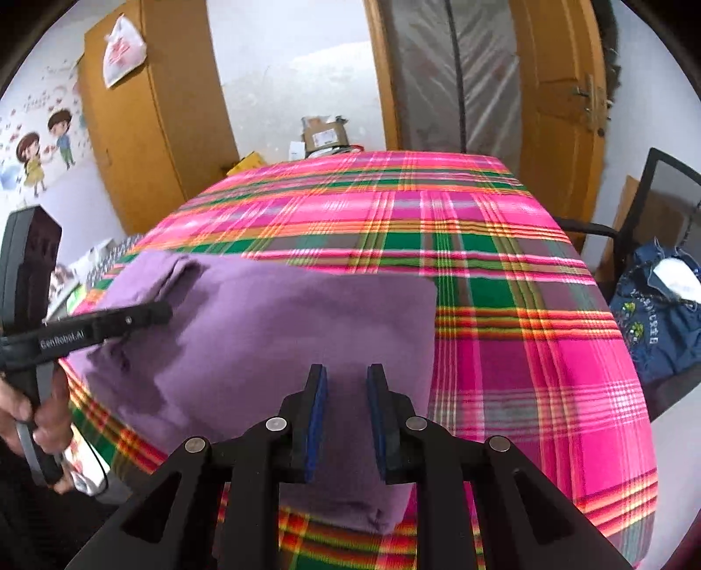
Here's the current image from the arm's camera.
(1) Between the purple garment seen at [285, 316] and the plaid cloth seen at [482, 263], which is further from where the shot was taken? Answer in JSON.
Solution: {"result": "plaid cloth"}
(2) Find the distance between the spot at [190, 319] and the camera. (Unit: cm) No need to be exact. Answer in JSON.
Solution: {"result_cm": 19}
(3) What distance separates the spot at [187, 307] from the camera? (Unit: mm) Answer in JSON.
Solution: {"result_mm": 204}
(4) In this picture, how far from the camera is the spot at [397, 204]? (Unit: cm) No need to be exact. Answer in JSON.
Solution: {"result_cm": 34}
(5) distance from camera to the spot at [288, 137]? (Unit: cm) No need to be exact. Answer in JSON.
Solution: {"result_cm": 136}
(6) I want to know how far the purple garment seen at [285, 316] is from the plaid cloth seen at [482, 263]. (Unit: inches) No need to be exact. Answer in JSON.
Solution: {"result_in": 7}
